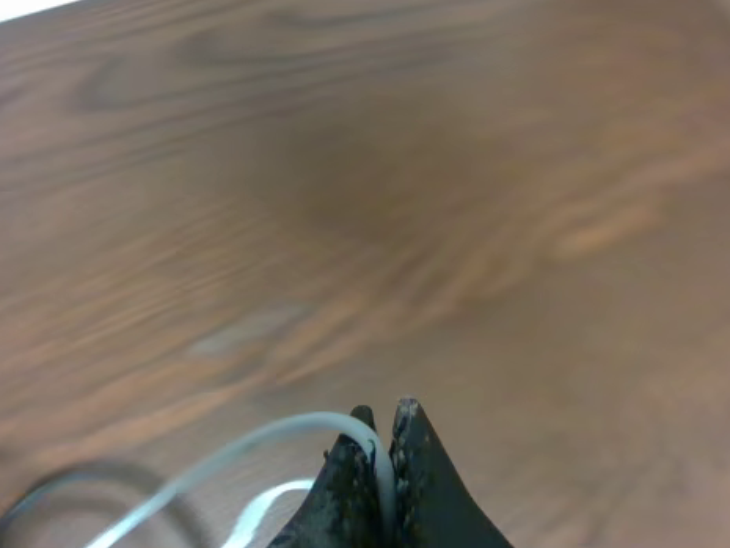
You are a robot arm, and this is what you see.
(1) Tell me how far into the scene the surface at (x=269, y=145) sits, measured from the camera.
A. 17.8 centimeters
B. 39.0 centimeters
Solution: B
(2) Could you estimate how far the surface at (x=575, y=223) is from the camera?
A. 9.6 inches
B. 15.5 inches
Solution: B
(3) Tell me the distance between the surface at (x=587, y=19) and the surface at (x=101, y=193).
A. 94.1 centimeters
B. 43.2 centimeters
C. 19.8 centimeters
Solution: B
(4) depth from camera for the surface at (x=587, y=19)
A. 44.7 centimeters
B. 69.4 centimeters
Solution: A
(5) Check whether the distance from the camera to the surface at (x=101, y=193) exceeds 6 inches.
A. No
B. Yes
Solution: B
